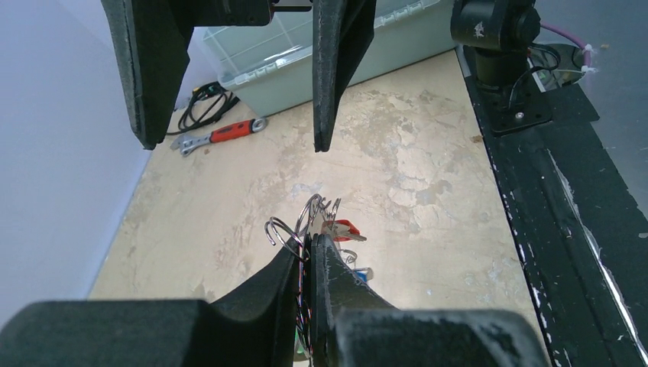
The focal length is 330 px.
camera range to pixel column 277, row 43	0.53 metres
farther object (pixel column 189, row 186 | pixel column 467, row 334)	Pixel column 189, row 186
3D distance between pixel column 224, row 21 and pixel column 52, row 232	0.65 metres
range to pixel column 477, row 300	0.34 metres
